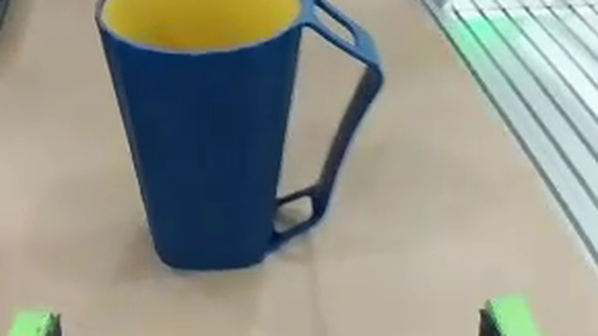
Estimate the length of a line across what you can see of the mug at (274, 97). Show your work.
Actual size ≈ 10.3 cm
Endpoints: (127, 135), (382, 70)
Size in pixels = √((382 - 127)² + (135 - 70)²) = 263 px
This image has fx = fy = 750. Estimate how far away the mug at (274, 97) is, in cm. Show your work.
Depth = focal length × actual size / size in pixels = 750 × 10.3 / 263 = 29.4 cm
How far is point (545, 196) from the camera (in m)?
0.363
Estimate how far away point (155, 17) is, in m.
0.308
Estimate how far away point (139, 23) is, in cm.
30.1
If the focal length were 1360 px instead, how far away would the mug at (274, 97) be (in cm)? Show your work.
Depth = focal length × actual size / size in pixels = 1360 × 10.3 / 263 = 53.3 cm
